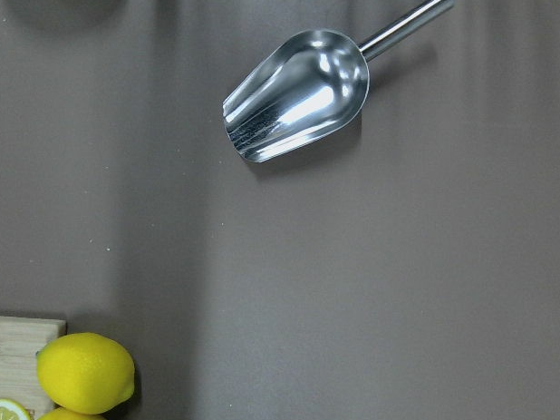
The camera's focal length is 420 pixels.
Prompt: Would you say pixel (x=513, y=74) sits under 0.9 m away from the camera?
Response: Yes

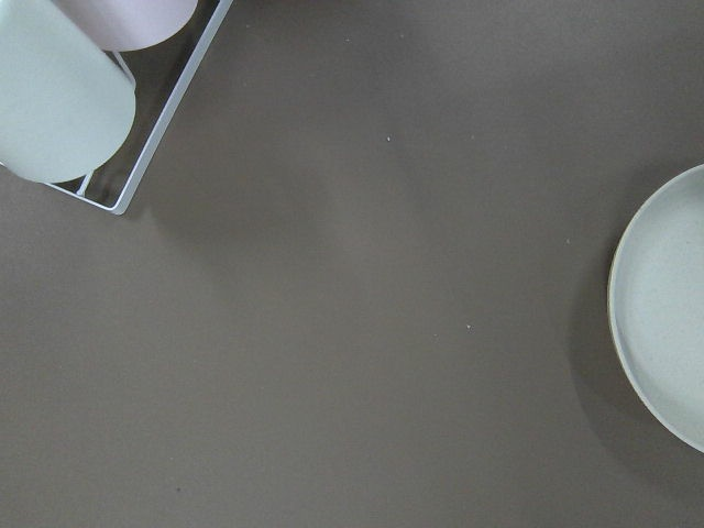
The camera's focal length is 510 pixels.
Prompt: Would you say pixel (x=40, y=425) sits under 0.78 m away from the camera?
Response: Yes

